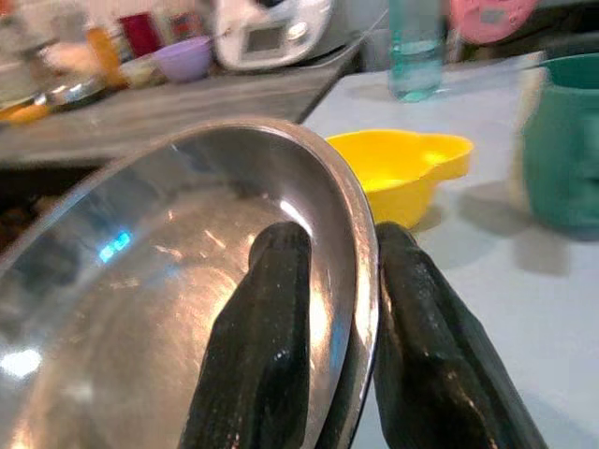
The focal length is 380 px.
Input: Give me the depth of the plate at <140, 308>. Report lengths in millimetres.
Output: 166
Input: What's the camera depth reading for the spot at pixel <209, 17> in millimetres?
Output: 997
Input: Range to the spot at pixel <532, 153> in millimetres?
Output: 222
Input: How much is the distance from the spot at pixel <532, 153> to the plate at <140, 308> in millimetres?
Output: 227
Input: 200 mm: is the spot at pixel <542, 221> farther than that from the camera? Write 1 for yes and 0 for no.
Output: 1
